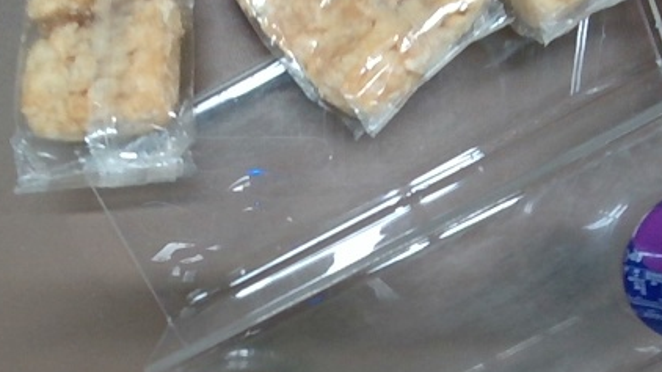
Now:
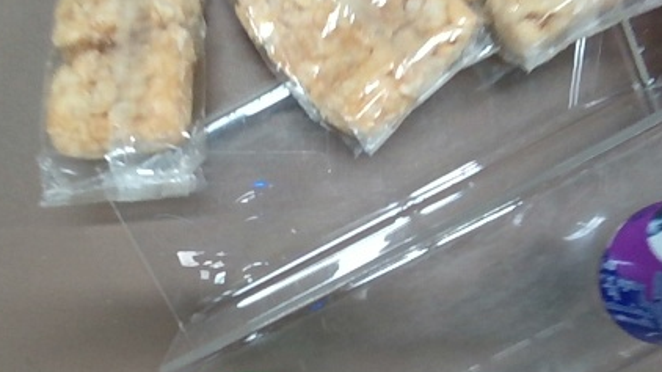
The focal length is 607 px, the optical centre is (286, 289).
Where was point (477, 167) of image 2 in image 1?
[483, 152]
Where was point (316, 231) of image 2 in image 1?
[313, 219]
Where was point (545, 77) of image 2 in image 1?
[561, 54]
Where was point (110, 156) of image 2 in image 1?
[90, 138]
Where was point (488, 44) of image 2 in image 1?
[501, 15]
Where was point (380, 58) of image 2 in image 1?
[383, 31]
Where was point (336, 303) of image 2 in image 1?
[336, 298]
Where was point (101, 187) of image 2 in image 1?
[81, 172]
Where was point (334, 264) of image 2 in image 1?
[333, 255]
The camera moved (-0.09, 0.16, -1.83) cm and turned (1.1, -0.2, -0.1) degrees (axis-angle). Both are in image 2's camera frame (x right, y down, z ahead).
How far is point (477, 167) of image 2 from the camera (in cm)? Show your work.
Same point in image 1: (483, 152)
Lens distortion: small
Corrected for the turn = (483, 152) rotated by (-1.1, 0.2, 0.1) degrees = (485, 164)
Disparity in x = 485 - 477 = 8 px, too small to triangulate
Depth by eye ≈ 29.2 cm
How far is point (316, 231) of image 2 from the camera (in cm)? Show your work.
Same point in image 1: (313, 219)
Lens distortion: small
Corrected for the turn = (313, 219) rotated by (-1.1, 0.2, 0.1) degrees = (315, 231)
Disparity in x = 315 - 316 = -1 px, too small to triangulate
Depth by eye ≈ 29.8 cm
